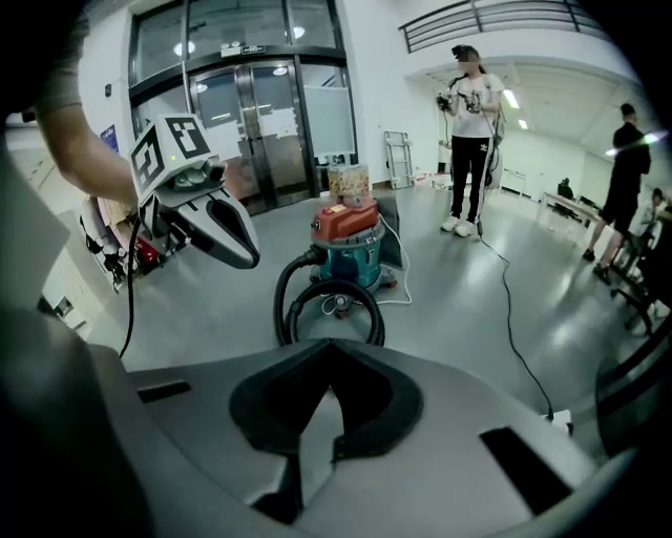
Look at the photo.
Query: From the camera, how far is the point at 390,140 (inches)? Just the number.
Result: 96.6
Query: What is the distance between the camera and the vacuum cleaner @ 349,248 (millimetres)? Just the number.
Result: 580
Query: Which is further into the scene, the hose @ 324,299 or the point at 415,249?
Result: point at 415,249
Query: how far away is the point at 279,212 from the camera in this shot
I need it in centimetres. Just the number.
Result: 238.7
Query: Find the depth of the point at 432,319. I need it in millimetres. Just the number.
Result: 625
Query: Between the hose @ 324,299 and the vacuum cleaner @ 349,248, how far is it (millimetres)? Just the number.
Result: 358
